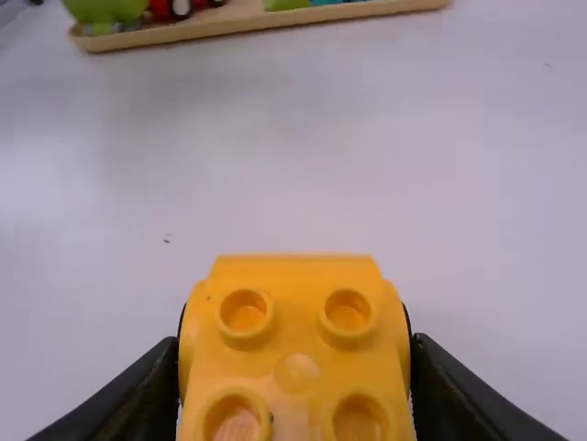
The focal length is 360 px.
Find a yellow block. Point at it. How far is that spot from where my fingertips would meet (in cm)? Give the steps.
Where the fingertips would meet: pixel (297, 356), depth ~ 9.5 cm
Yellow block: pixel (294, 342), depth ~ 7.4 cm
Forward = object depth - fingertip depth = 7.4 - 9.5 = -2.1 cm
Right of the fingertips ~ -0.1 cm
Down from the fingertips ~ -1.1 cm
Total distance = sqrt(forward**2 + right**2 + down**2) = sqrt((-2.1)**2 + (-0.1)**2 + (-1.1)**2) = 2.4 cm
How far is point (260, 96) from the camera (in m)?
0.26
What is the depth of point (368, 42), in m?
0.31
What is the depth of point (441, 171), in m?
0.19
